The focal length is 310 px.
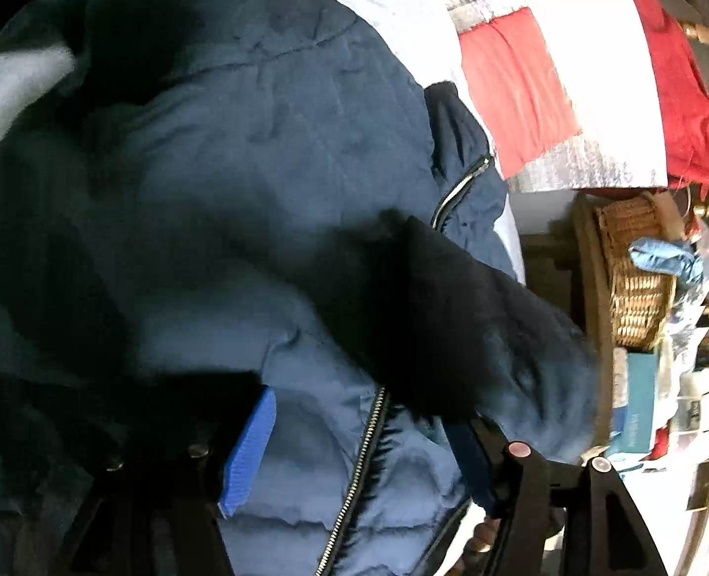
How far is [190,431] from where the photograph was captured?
8.2cm

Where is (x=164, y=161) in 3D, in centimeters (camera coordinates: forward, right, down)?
(7.5, -5.8, -4.0)

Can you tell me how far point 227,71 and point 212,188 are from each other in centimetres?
4.9

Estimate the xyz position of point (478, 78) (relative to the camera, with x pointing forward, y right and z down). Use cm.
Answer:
(49.9, 26.0, -45.5)

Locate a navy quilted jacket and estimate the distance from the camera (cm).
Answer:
(267, 180), 10.7 cm

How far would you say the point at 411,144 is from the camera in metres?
0.204

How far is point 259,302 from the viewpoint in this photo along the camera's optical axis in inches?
3.97

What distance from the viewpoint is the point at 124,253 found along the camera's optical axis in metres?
0.068

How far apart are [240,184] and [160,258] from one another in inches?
1.50

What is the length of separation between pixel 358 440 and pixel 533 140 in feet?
2.677

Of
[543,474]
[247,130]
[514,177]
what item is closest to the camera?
[543,474]

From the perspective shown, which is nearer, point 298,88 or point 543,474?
point 543,474

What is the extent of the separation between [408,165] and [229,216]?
146 mm

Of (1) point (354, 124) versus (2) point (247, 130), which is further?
(1) point (354, 124)

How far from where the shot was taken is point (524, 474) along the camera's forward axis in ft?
0.191

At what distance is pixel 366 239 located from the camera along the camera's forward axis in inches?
6.16

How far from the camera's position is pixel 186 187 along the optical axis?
0.081 meters

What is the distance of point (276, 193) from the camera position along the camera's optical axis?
110 millimetres
